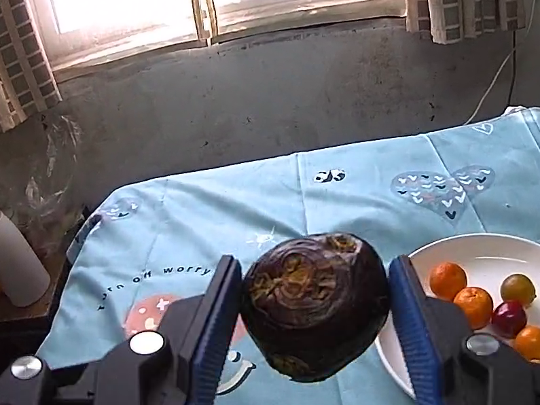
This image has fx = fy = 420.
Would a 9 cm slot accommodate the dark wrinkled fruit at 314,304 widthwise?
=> yes
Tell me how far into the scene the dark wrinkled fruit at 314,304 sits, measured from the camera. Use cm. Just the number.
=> 10.8
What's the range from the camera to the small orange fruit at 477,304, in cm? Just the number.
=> 39.4
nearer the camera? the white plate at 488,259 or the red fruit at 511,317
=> red fruit
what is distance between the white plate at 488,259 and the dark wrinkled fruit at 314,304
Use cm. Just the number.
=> 43.7
